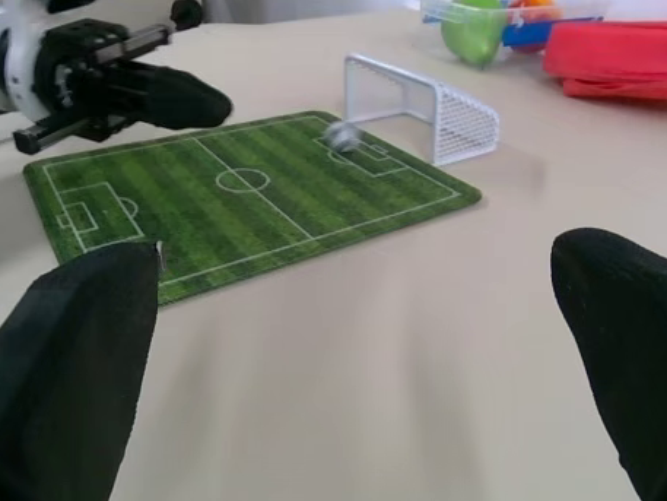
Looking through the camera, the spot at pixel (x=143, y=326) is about 0.096m away.
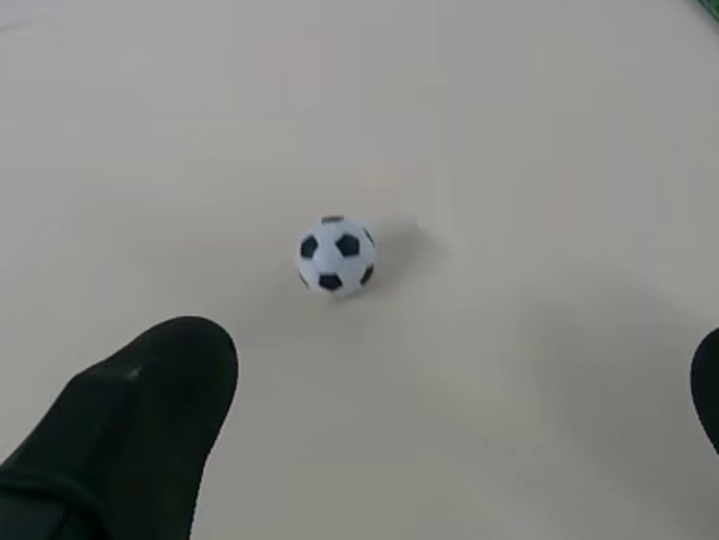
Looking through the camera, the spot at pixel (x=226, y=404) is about 0.107m away.
